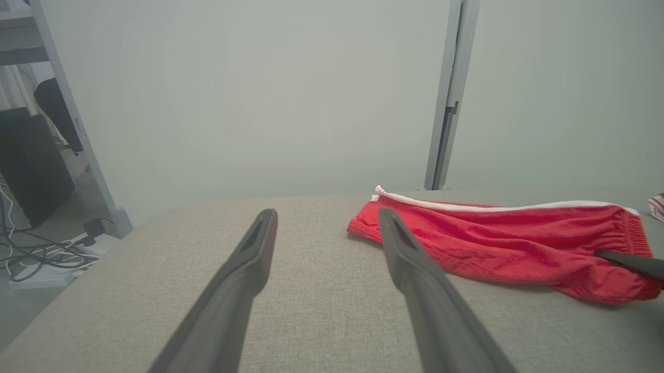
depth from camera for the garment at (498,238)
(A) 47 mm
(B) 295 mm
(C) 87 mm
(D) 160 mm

B

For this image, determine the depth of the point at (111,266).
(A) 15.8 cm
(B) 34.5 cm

B

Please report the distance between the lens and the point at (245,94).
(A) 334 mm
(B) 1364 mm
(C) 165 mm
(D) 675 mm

D

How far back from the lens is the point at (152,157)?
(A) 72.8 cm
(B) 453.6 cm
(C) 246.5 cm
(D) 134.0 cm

A

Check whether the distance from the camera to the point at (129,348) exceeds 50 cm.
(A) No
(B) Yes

A

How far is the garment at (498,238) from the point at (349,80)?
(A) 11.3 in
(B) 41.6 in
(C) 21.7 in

C

